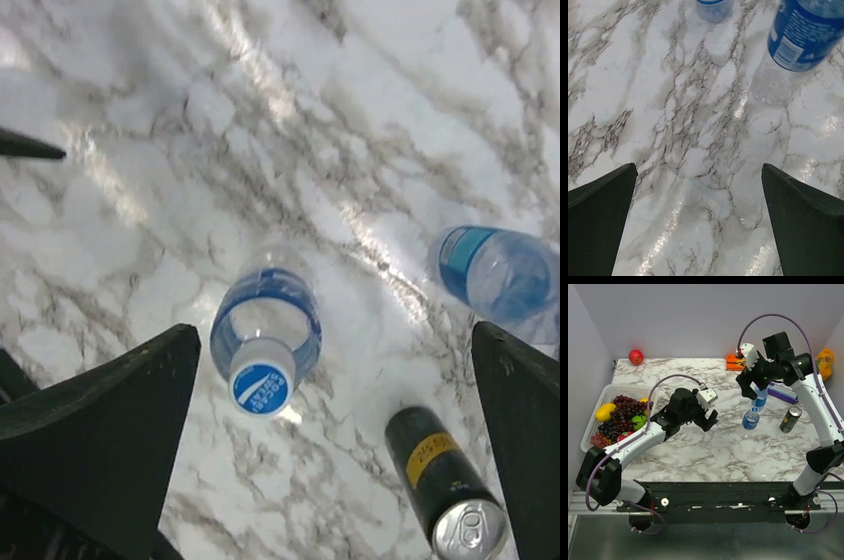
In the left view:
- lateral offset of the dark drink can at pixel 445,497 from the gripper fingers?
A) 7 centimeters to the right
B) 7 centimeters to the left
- A)
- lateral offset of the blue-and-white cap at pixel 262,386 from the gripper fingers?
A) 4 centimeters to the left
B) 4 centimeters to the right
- A)
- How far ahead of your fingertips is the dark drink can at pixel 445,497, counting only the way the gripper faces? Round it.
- 1 centimeter
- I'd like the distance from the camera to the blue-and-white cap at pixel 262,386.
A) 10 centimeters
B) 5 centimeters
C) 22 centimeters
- C)
